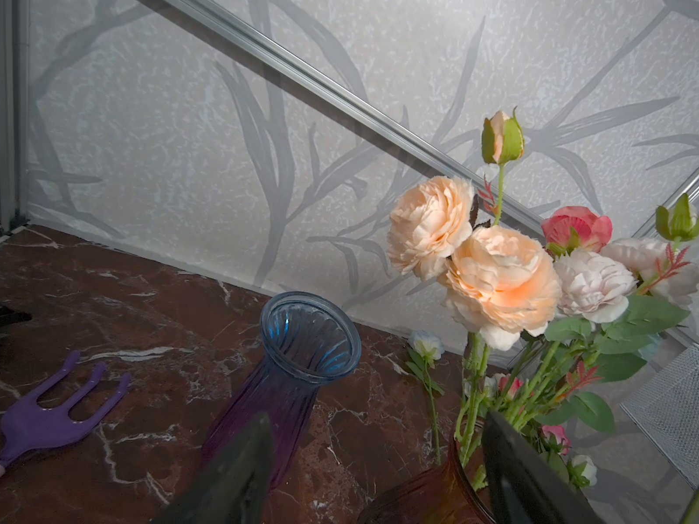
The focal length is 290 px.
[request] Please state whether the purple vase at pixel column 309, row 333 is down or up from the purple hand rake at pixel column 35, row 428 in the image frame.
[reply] Up
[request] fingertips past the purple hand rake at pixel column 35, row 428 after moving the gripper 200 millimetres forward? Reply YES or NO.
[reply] YES
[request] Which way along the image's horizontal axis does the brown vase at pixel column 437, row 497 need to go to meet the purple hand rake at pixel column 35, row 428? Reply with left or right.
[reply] Left
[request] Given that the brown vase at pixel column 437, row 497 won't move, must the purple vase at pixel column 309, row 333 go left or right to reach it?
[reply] Right
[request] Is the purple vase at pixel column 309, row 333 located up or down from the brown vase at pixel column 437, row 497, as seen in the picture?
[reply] Up
